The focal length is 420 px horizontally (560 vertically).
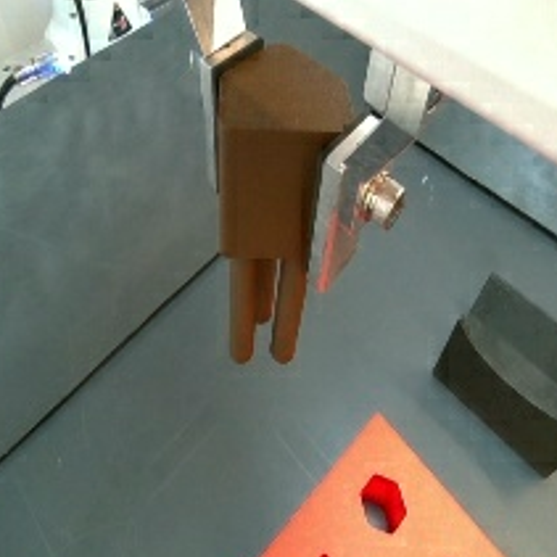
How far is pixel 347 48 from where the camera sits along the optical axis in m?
0.590

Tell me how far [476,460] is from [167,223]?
14.28 inches

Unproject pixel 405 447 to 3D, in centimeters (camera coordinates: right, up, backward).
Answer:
(10.5, -10.5, -34.7)

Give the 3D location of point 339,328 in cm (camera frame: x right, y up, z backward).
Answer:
(6.6, -4.2, -46.0)

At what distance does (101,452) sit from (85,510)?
4.1 centimetres

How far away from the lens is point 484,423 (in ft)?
1.355

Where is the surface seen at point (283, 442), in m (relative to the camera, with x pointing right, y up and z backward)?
(0.005, -0.118, -0.395)

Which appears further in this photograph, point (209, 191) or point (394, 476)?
point (209, 191)

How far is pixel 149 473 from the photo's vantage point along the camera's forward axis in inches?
14.73

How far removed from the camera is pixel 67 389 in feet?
1.316

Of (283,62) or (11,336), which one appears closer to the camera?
(283,62)

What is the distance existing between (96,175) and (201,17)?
0.338m

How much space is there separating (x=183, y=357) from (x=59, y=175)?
185mm

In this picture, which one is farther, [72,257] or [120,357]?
[120,357]

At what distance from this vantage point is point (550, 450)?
1.214 feet

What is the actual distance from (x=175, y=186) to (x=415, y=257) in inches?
11.53

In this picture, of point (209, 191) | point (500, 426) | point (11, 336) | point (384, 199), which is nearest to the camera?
point (384, 199)

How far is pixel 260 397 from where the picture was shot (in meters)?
0.416

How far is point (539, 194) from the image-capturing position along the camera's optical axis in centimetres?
53.8

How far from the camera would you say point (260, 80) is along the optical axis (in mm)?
131

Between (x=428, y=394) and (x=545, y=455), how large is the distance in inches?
4.01

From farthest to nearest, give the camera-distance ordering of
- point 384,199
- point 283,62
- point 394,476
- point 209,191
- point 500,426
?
1. point 209,191
2. point 500,426
3. point 394,476
4. point 283,62
5. point 384,199

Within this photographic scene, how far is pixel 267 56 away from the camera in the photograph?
0.138 m
